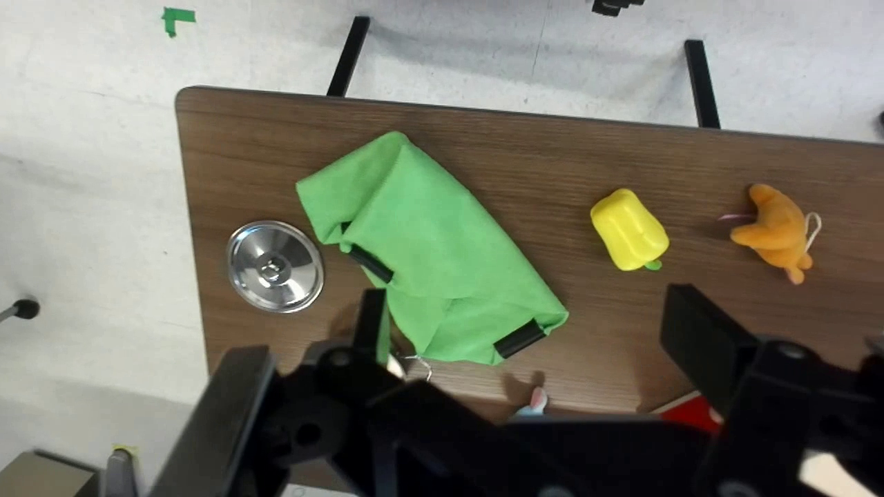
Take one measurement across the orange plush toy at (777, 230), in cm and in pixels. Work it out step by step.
Actual size ~ 4.7 cm
Edges: (760, 257), (796, 204)
Size in pixels = sqrt((796 - 760)**2 + (257 - 204)**2) = 64 px
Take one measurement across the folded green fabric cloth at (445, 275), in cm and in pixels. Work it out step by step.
Actual size ~ 23.8 cm
Edges: (344, 157), (513, 354)
Size in pixels = sqrt((513 - 344)**2 + (354 - 157)**2) = 260 px
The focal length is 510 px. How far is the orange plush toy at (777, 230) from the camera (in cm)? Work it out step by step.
Depth = focal length * actual size / size in pixels = 510 * 4.7 / 64 = 37.5 cm
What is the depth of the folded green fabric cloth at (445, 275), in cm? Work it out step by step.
Depth = focal length * actual size / size in pixels = 510 * 23.8 / 260 = 46.7 cm
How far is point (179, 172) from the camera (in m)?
1.185
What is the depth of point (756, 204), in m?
0.408
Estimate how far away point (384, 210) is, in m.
0.429
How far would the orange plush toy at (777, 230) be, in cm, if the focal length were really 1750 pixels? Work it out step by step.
Depth = focal length * actual size / size in pixels = 1750 * 4.7 / 64 = 128.5 cm
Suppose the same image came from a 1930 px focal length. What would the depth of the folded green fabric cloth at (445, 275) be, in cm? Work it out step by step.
Depth = focal length * actual size / size in pixels = 1930 * 23.8 / 260 = 176.7 cm
